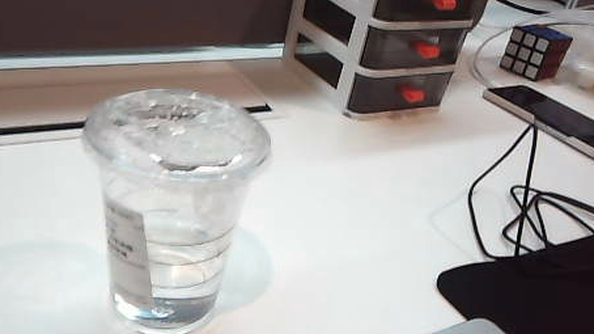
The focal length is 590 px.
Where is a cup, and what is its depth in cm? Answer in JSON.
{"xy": [177, 152], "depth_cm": 28.5}
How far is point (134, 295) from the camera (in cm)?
32.7
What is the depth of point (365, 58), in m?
0.602
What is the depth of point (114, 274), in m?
0.331
